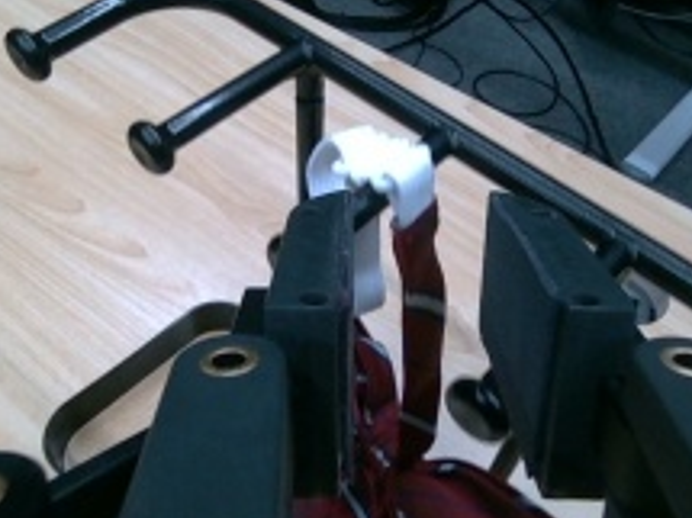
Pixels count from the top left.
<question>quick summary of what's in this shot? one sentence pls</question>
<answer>A black gripper is open around a white plastic piece with dark-red striped fabric attached, hanging on a black metal rack above a light wood surface.</answer>
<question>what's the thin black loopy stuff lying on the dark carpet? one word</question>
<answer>Cables</answer>
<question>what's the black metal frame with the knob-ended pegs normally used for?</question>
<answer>Hanging things up</answer>
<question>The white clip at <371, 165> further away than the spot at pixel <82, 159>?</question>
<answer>Nope</answer>
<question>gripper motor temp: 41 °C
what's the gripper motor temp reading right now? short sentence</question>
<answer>The gripper motor is at 41 °C.</answer>
